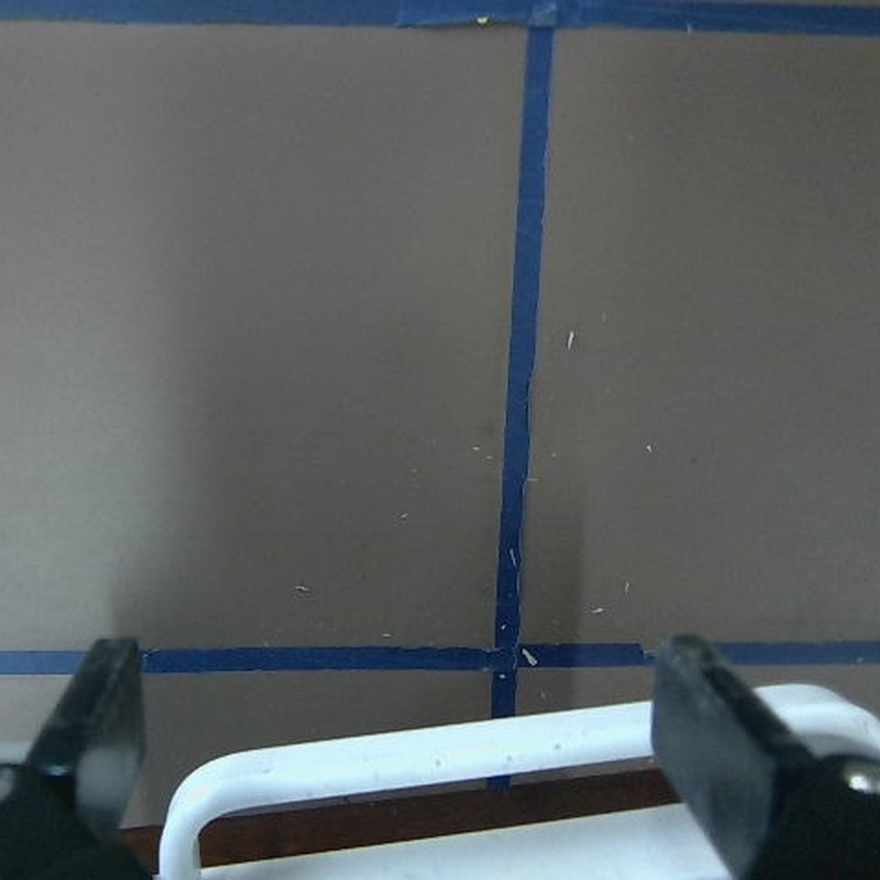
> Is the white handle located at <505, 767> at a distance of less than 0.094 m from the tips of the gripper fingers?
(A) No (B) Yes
(B) Yes
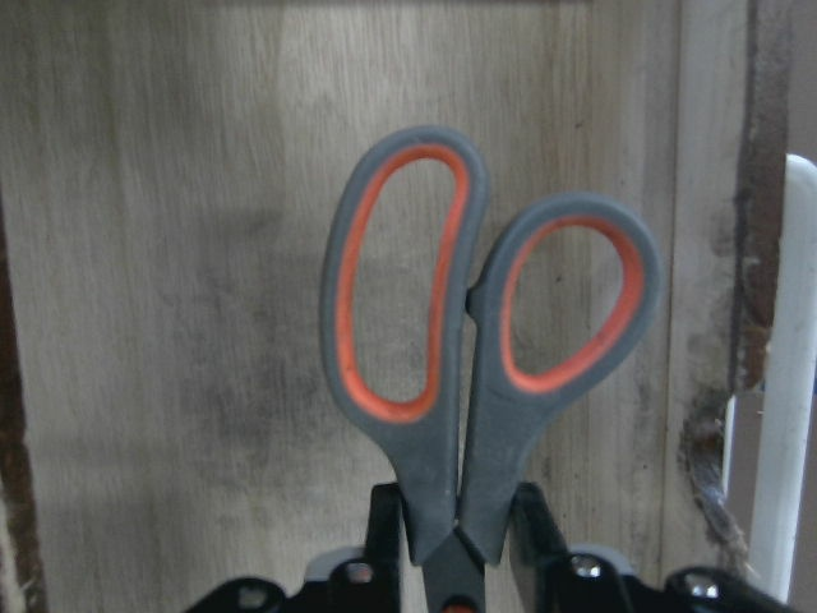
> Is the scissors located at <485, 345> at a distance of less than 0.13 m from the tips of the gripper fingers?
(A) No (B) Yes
(B) Yes
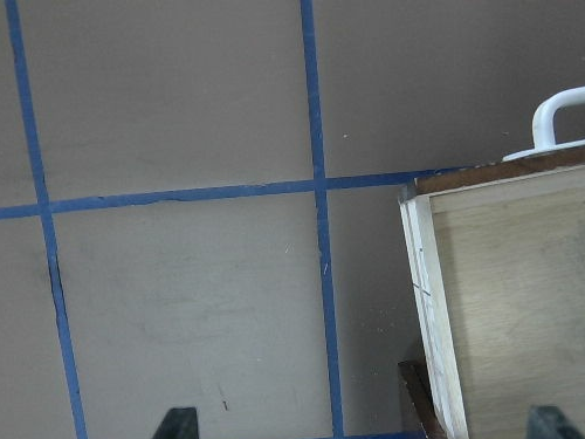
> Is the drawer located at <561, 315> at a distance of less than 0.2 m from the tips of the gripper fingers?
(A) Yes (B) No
(B) No
